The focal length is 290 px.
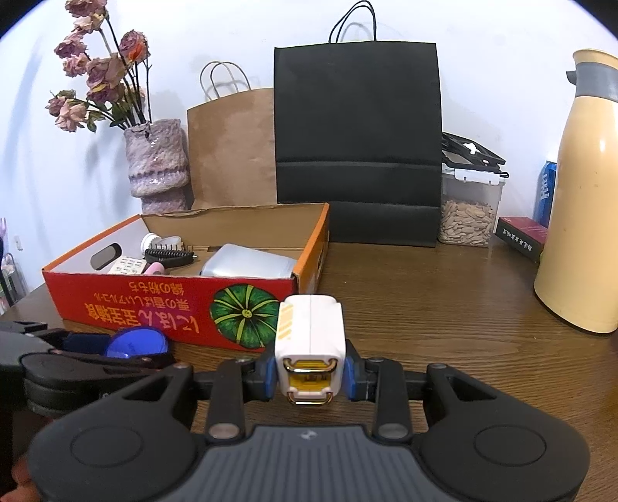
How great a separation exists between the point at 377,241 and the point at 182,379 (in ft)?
1.281

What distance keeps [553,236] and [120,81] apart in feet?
2.307

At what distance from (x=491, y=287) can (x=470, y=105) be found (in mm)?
350

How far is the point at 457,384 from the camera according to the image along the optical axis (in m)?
0.078

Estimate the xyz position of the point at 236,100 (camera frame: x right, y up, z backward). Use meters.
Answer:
(-0.132, 0.321, -0.432)

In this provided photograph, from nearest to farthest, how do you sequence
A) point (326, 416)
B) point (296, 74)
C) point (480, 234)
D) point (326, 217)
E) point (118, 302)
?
point (326, 416) < point (118, 302) < point (326, 217) < point (296, 74) < point (480, 234)

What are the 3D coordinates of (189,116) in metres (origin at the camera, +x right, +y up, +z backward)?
(-0.249, 0.333, -0.482)

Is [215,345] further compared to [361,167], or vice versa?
[361,167]

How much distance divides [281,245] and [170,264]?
0.540 feet

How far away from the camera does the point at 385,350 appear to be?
22.2cm

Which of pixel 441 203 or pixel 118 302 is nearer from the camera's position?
pixel 118 302

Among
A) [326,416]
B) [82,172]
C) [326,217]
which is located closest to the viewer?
[326,416]

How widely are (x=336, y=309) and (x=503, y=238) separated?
1.450ft

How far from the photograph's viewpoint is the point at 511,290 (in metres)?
0.289

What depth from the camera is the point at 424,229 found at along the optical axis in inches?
16.04

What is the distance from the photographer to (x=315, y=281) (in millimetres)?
279

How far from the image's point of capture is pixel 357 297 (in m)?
0.298

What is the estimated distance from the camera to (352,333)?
0.805 ft

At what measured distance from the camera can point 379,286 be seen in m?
0.316

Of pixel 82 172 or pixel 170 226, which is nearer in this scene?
pixel 170 226

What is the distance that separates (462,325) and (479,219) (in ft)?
0.787

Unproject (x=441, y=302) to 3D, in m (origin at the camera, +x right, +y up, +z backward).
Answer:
(0.137, -0.025, -0.278)

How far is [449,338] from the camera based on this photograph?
229 mm
